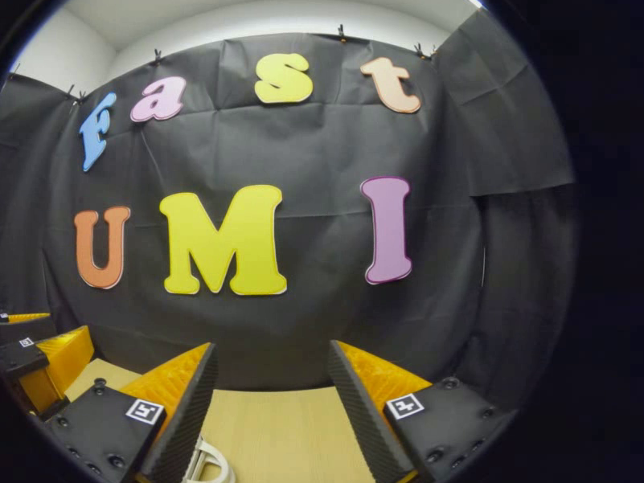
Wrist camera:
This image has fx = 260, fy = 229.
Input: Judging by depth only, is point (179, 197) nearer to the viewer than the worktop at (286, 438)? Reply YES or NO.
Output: NO
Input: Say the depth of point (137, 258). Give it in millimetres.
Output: 669 millimetres
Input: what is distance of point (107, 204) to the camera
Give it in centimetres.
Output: 65.5 centimetres
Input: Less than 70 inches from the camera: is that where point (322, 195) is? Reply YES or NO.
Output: YES
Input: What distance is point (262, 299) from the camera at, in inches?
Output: 27.3 inches
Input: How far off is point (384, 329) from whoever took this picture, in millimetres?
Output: 751 millimetres
